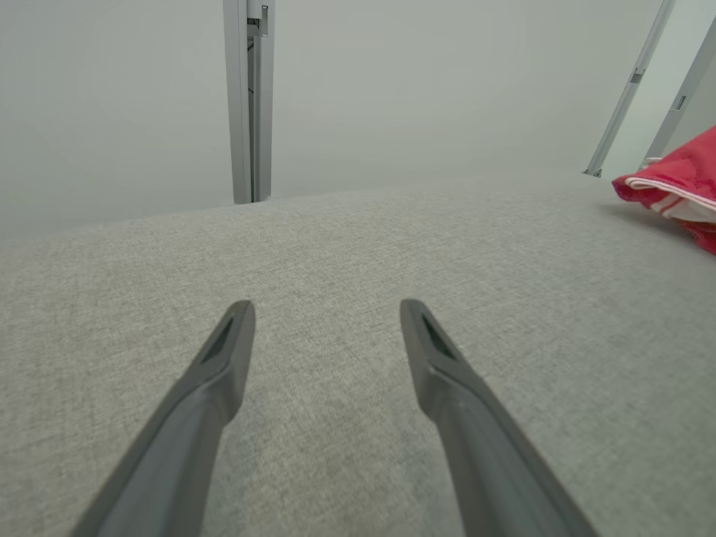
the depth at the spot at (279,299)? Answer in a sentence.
The distance from the camera to the spot at (279,299) is 16.6 centimetres.

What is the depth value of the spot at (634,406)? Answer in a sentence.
Relative to the camera, the spot at (634,406) sits at a depth of 13.9 centimetres.

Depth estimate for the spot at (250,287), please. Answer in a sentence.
Along the camera's viewing axis, the spot at (250,287) is 17.2 centimetres out.

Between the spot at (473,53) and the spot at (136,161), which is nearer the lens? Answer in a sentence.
Looking at the spot at (136,161) and the spot at (473,53), the camera sits closer to the spot at (136,161).

